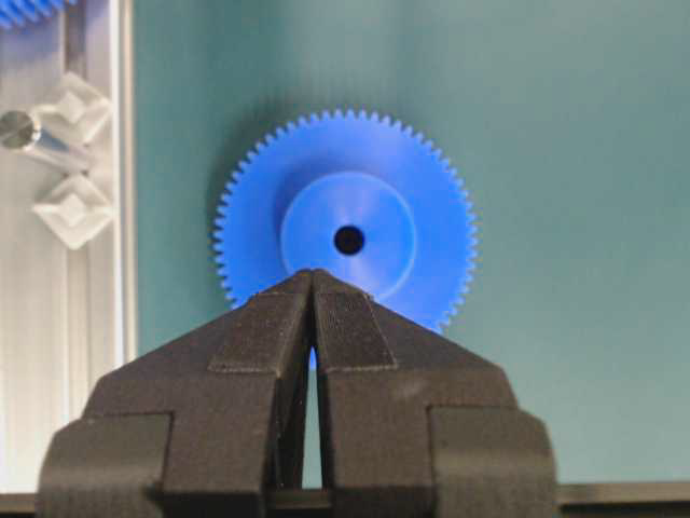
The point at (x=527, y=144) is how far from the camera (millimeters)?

Along the camera's viewing axis, the point at (x=527, y=144) is 295 millimeters out.

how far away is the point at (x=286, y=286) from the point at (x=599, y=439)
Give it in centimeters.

The estimated distance from the point at (x=286, y=286) to the point at (x=599, y=439) is 20.8 centimeters.

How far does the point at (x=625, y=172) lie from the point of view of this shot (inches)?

The point at (x=625, y=172) is at a depth of 11.7 inches.

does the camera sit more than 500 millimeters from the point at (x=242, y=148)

no

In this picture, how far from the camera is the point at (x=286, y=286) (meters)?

The estimated depth of the point at (x=286, y=286) from the camera is 0.144 meters.

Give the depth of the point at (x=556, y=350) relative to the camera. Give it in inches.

The point at (x=556, y=350) has a depth from the camera of 11.6 inches.

